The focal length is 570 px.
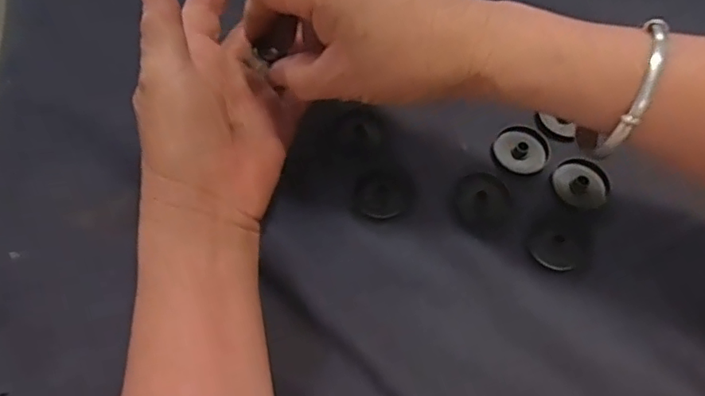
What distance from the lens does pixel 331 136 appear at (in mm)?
342

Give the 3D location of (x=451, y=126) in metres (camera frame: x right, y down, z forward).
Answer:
(0.060, -0.043, 0.349)

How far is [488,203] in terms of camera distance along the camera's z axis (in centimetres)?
32.9

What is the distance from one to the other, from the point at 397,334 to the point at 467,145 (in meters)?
0.121

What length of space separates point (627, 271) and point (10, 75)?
0.393 m

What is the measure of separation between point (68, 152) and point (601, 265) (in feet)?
1.038

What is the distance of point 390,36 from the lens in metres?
0.246

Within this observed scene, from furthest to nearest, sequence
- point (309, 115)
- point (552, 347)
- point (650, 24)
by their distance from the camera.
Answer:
1. point (309, 115)
2. point (552, 347)
3. point (650, 24)

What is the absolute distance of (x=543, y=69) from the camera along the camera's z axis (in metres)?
0.239

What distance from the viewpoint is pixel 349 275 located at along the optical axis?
0.308 meters

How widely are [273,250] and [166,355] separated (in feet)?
0.269

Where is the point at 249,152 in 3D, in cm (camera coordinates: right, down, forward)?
(-5.1, -2.3, 28.7)

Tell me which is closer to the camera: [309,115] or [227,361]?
[227,361]

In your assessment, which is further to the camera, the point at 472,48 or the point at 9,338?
the point at 9,338

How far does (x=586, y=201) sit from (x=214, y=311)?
0.212m

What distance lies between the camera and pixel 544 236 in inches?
12.56

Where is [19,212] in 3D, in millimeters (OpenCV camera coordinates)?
(-192, 9, 332)

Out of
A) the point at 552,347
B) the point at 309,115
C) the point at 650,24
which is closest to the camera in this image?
the point at 650,24

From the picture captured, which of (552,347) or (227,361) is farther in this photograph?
(552,347)

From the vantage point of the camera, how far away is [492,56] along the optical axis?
243 millimetres

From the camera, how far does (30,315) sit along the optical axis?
1.008 ft

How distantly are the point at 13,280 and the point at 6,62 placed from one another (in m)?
0.155

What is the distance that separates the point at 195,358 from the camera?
0.806ft
